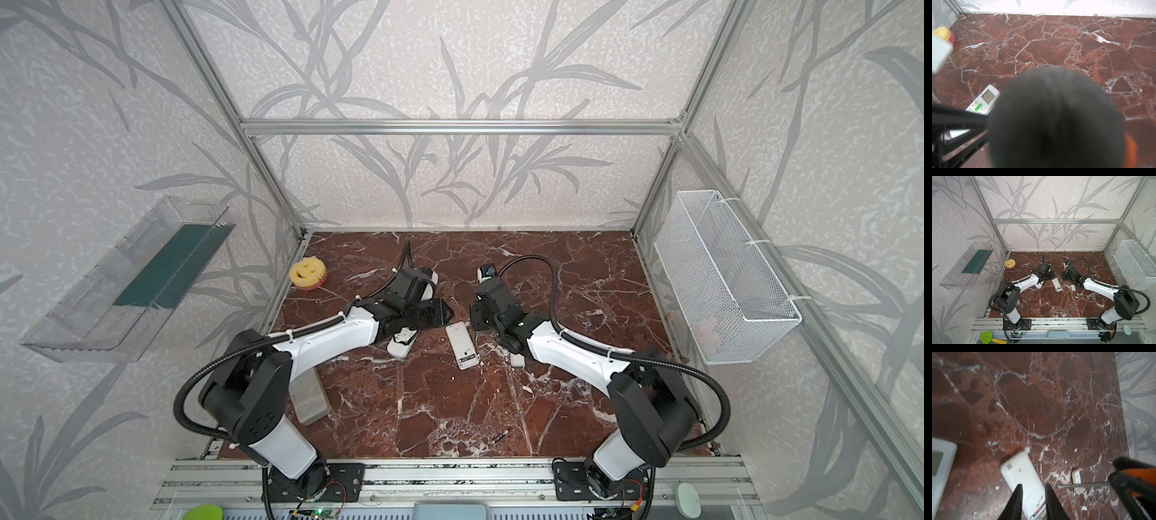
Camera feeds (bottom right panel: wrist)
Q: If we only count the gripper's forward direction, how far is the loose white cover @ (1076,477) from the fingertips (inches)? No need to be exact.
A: 5 inches
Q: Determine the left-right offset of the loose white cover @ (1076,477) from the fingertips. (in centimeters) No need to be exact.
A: Right: 12 centimeters
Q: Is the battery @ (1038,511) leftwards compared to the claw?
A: Nope
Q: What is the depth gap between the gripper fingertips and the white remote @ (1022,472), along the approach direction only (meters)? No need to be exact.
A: 0.06 meters
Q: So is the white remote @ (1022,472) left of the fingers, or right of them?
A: Left
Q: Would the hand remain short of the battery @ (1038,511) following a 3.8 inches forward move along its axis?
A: Nope
